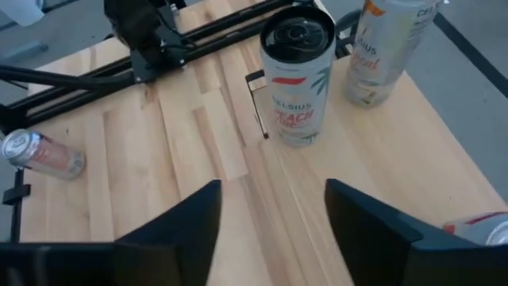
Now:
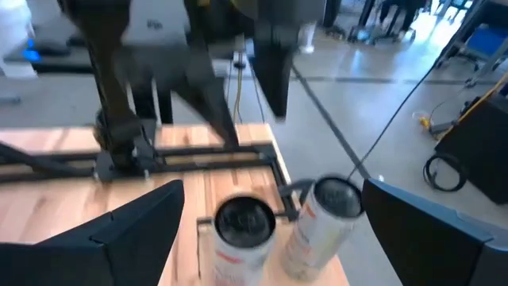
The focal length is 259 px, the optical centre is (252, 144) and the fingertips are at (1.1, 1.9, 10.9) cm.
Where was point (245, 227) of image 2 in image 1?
[298, 40]
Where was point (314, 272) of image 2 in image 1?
[386, 90]
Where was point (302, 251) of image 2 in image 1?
[367, 69]
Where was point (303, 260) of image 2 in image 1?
[370, 80]
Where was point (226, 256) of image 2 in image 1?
[285, 79]
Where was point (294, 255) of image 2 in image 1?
[359, 78]
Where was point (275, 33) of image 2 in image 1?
out of view
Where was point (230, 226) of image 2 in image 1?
[281, 45]
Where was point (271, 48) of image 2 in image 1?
out of view
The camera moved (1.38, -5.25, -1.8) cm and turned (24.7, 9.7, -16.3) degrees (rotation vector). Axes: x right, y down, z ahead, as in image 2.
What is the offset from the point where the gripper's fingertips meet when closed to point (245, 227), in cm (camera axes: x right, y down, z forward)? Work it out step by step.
In image 1: (298, 40)
Lens distortion: small
With the camera's turn undone = (298, 40) rotated by (-24.7, -9.7, 16.3) degrees = (262, 166)
Parallax in y = 166 - 227 = -61 px
Pixels from centre = 166 - 144 = 22 px
Depth = (focal length * move down - pixels from centre * move ahead) / parallax = (259 * (-5.25) - 22 * (-1.8)) / (-61) = (-1359.75 - (-39.6)) / (-61) = -1320.15 / (-61) = 21.6 cm
Right of the camera = (x - centre x) * depth / focal length = (245 - 252) * 21.6 / 259 = -0.6 cm
Down from the camera = (y - centre y) * depth / focal length = (227 - 144) * 21.6 / 259 = 6.9 cm
Offset = (right, down, depth) - fingertips = (-0.6, 6.9, 21.6) - (1.1, 1.9, 10.9) = (-1.7, 5.0, 10.7) cm
If I closed now, would that point be between the fingertips? no
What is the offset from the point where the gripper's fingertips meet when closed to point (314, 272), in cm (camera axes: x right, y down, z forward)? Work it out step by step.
In image 1: (386, 90)
Lens distortion: small
With the camera's turn undone = (386, 90) rotated by (-24.7, -9.7, 16.3) degrees = (331, 235)
Parallax in y = 235 - 272 = -37 px
Pixels from centre = 235 - 144 = 91 px
Depth = (focal length * move down - pixels from centre * move ahead) / parallax = (259 * (-5.25) - 91 * (-1.8)) / (-37) = (-1359.75 - (-163.8)) / (-37) = -1195.95 / (-37) = 32.3 cm
Right of the camera: about 7.9 cm
Down from the camera: about 16.1 cm
Offset = (right, down, depth) - fingertips = (7.9, 16.1, 32.3) - (1.1, 1.9, 10.9) = (6.8, 14.2, 21.4) cm
If I closed now, would that point be between the fingertips? no
